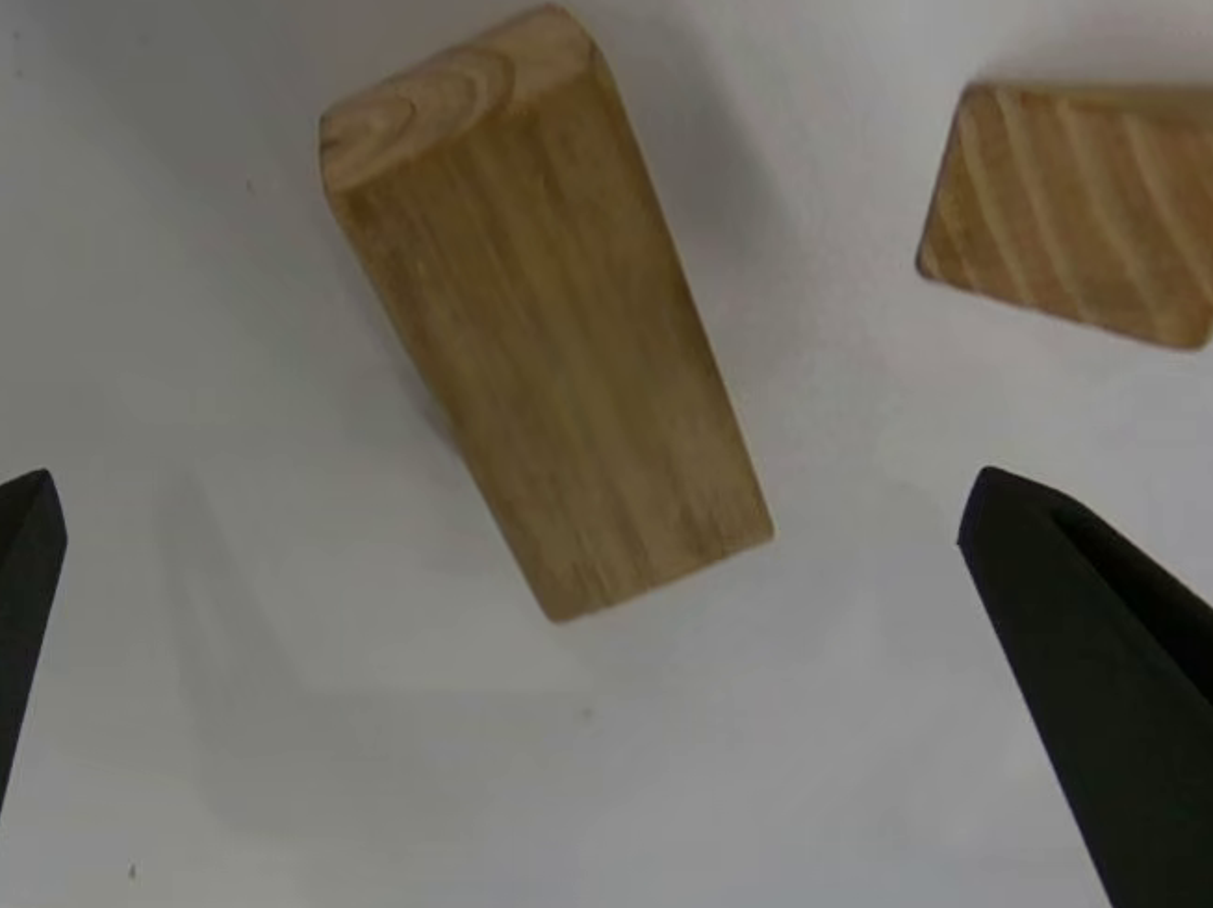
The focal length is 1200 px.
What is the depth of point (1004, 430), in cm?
16.9
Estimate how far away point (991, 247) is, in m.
0.146
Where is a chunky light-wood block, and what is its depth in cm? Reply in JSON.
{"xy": [477, 152], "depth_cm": 11.1}
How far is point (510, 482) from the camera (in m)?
0.132
